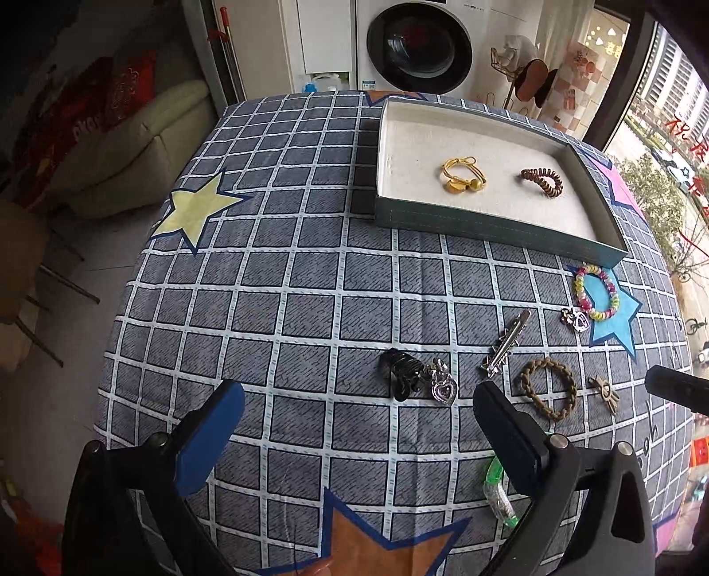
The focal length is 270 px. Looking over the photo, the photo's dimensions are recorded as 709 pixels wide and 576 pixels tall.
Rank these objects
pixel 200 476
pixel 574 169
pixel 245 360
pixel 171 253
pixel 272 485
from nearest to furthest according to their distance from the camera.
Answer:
pixel 200 476 < pixel 272 485 < pixel 245 360 < pixel 171 253 < pixel 574 169

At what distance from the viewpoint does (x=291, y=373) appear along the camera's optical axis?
7.20 inches

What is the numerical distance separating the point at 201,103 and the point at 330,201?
45.95 inches

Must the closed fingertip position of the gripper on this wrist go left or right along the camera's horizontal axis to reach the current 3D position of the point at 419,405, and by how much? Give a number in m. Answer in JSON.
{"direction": "right", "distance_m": 0.043}

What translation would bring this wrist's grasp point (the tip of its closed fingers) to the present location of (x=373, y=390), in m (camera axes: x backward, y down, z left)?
(-0.047, 0.024, -0.011)

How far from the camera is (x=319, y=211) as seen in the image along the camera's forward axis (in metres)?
0.245

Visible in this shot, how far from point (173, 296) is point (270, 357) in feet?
0.387

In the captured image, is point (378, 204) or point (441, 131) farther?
point (441, 131)

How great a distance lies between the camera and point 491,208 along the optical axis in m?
0.241

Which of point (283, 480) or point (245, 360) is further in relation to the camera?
point (245, 360)

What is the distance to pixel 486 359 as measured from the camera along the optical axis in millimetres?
183

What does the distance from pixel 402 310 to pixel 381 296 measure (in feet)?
0.062

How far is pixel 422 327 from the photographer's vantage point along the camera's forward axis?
0.197 meters

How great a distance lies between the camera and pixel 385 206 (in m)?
0.209

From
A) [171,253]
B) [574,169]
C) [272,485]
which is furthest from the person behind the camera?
[574,169]

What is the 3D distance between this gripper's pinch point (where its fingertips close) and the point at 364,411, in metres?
0.055

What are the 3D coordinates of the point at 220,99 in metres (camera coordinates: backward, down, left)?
(-0.859, -0.912, 0.617)

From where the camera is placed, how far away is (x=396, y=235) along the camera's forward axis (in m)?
0.232

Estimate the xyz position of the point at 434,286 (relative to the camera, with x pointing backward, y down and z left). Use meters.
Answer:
(-0.209, -0.013, -0.061)

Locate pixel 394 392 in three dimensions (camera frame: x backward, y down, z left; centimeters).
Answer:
(-17.8, 6.1, -2.5)

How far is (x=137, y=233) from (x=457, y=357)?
1424mm

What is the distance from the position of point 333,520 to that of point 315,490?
0.026 m

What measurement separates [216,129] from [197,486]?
1.513 feet

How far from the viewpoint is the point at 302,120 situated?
1.067ft

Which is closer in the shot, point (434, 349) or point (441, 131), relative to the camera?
point (434, 349)

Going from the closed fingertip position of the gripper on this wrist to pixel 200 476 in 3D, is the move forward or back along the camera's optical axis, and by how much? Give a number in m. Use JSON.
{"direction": "back", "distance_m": 0.067}

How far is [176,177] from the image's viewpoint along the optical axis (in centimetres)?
85.3
